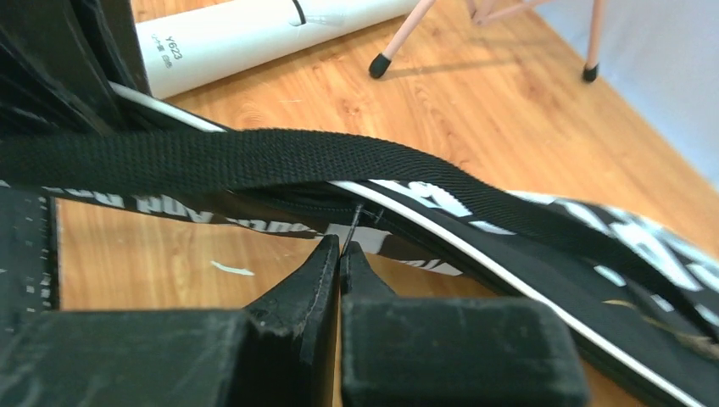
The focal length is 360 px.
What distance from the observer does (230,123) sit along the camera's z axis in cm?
35.6

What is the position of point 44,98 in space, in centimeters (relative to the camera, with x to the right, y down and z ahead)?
(-8.1, -2.7, 9.4)

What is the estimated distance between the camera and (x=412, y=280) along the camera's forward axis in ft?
1.006

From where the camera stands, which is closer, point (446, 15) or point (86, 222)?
point (86, 222)

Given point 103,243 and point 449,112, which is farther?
point 449,112

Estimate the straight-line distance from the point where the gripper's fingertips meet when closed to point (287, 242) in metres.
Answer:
0.161

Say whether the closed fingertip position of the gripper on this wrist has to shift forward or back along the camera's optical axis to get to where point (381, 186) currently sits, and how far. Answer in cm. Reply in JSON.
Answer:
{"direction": "back", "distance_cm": 2.5}

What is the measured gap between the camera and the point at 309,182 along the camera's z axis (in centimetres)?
11.3

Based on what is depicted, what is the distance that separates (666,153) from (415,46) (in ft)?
1.210

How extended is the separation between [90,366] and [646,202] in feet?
1.770

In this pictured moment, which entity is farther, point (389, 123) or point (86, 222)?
point (389, 123)

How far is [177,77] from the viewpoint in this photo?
32.5 cm

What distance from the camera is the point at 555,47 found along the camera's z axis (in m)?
0.581

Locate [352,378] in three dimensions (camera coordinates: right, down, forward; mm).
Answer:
(0, 15, 30)

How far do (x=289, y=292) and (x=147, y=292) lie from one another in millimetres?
220

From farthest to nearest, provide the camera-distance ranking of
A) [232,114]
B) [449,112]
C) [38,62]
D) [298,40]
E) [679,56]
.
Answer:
[679,56] → [449,112] → [298,40] → [232,114] → [38,62]

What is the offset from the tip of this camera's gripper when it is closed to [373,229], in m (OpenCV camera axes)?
(0.013, -0.008, -0.013)

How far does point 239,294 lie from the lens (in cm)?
27.1

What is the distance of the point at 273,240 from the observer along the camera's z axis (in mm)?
300

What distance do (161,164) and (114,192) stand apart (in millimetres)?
16

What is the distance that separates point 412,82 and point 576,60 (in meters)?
0.314

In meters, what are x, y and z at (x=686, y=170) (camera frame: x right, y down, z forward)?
(0.437, -0.041, 0.477)

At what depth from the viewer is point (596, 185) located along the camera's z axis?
0.423 metres

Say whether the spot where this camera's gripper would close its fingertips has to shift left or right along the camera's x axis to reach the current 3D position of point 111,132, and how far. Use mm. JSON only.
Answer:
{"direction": "left", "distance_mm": 70}

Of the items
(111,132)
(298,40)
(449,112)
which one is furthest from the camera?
(449,112)

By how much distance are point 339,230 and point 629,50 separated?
62.1 cm

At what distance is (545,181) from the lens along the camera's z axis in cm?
40.8
